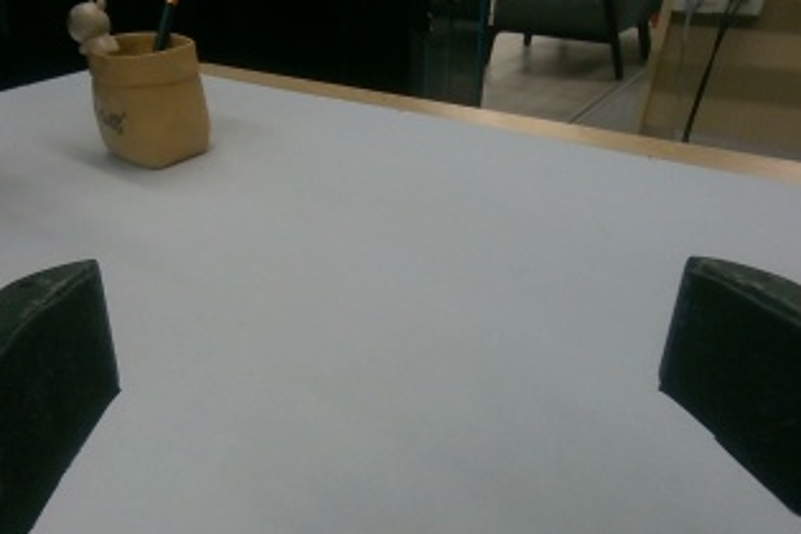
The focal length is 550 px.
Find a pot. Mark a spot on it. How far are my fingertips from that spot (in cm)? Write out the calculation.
Where the fingertips would meet: pixel (391, 324), depth ~ 11.2 cm
Pot: pixel (148, 95), depth ~ 36.3 cm
Forward = object depth - fingertip depth = 36.3 - 11.2 = 25.1 cm
Right of the fingertips ~ -14.0 cm
Down from the fingertips ~ -13.6 cm
Distance = sqrt(forward**2 + right**2 + down**2) = sqrt(25.1**2 + (-14.0)**2 + (-13.6)**2) = 31.8 cm
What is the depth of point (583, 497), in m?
0.167
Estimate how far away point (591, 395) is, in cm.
20.1
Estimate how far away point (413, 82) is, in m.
1.597
